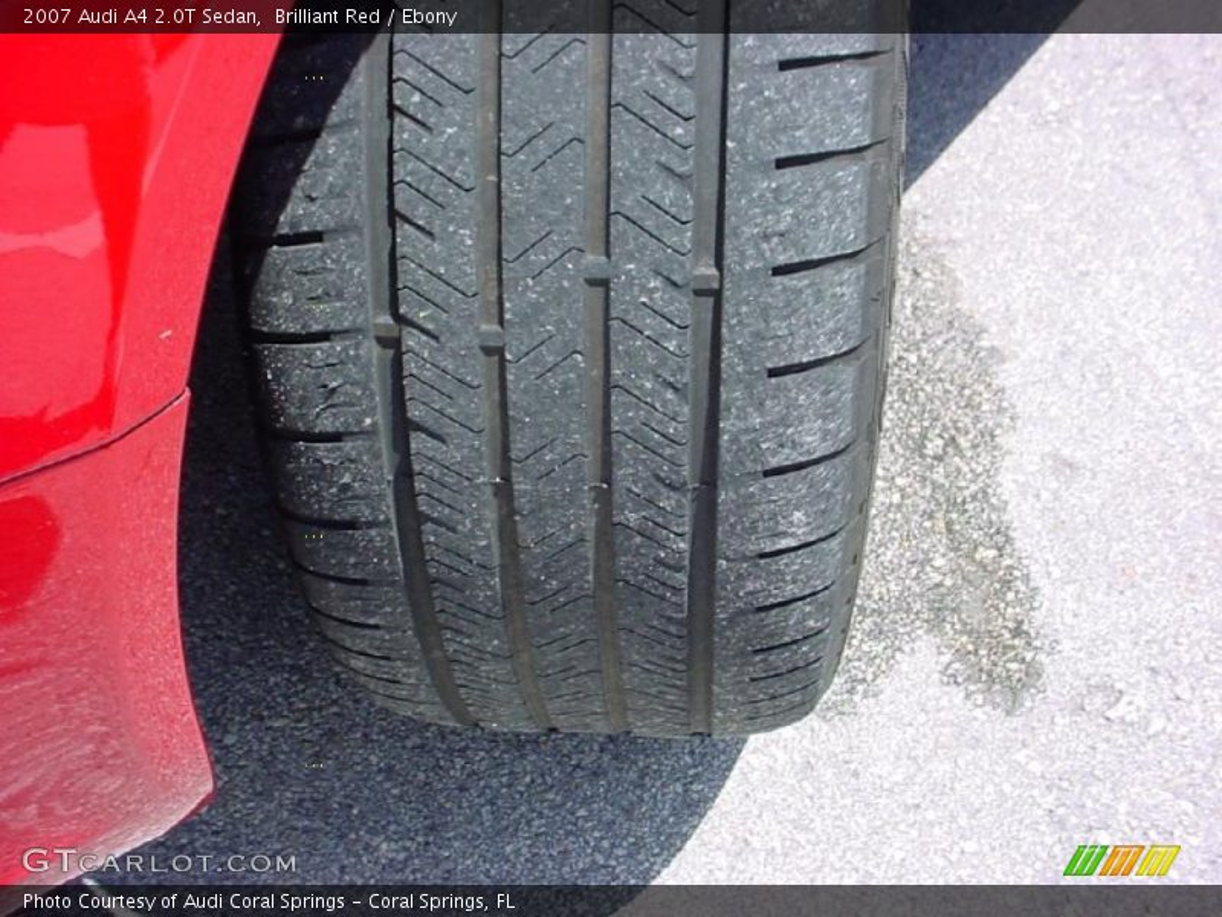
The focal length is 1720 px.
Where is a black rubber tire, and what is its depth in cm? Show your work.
Location: (578, 361)
Opposite edges: (529, 0), (596, 728)
Apparent size = sqrt((596 - 529)**2 + (728 - 0)**2) = 731 px
Real size ~ 26.0 cm
Distance = focal length * real size / apparent size = 1720 * 26.0 / 731 = 61.2 cm
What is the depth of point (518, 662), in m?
0.70
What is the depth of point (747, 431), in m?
0.62
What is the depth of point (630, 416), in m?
0.62
